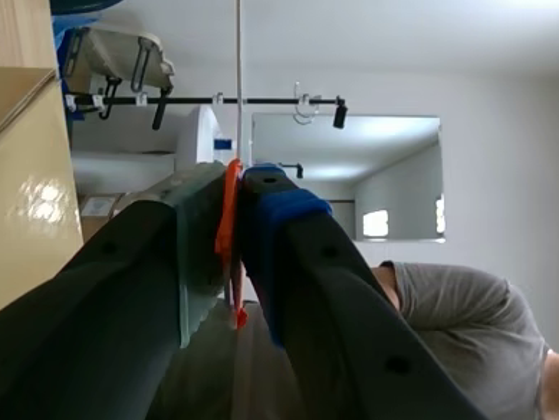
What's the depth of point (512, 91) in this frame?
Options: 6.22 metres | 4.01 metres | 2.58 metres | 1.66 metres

2.58 metres

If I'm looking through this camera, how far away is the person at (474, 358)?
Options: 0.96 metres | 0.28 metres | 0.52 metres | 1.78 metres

0.96 metres

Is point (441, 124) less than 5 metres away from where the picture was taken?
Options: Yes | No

Yes

